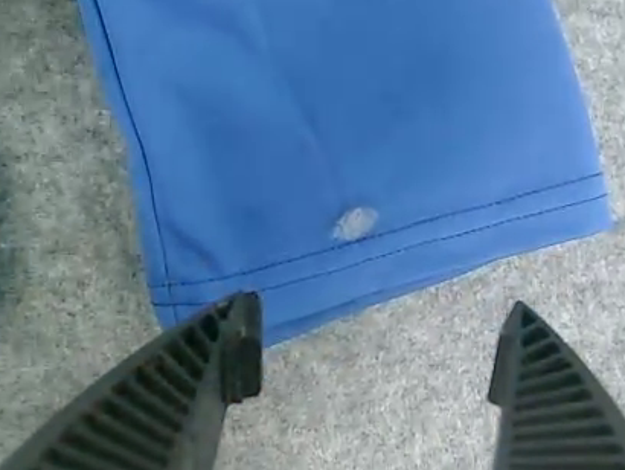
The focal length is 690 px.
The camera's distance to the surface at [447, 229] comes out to 22.2 cm.
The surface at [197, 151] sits 19.7 cm from the camera.
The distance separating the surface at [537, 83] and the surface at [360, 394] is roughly 12.1 cm.
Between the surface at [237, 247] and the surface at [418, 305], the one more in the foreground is the surface at [237, 247].
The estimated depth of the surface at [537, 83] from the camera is 22.4 cm.
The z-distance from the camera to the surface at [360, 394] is 24.3 cm.
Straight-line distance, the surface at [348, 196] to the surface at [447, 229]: 3.5 cm.
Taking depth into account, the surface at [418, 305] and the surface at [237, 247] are 7.6 cm apart.
